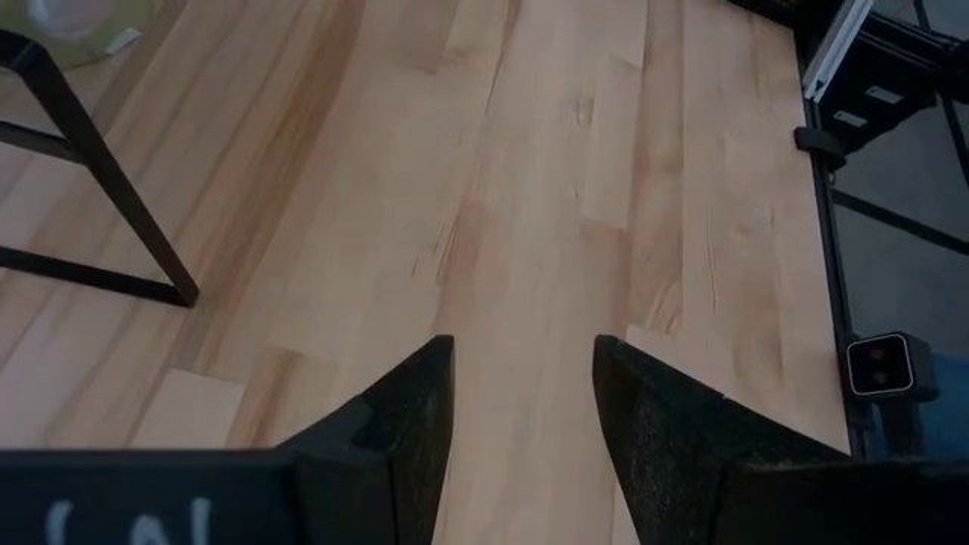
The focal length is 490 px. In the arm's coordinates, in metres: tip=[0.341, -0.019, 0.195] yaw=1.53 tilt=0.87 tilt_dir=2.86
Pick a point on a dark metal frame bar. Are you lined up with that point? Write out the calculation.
Dark metal frame bar: at (24, 58)
Spot straight below the gripper: (411, 469)
Gap right in the image ≈ -0.134 m
Gap up in the image ≈ 0.079 m
Image right, in the arm's axes = (cos(yaw), sin(yaw)) = (cos(1.53), sin(1.53)) = (0.041, 0.999)
Image up, in the arm's axes = (-sin(yaw), cos(yaw)) = (-0.999, 0.041)
Move = gap right × image right + gap up × image up = -0.134 × (0.041, 0.999) + 0.079 × (-0.999, 0.041) = (-0.084, -0.131) m
Target = tip + move = (0.341, -0.019) + (-0.084, -0.131) = (0.257, -0.150) m
Length of the move = √((-0.084)² + (-0.131)²) = 0.156 m
Lined up (within 0.02 m)? 0.156 ≥ 0.02, so no
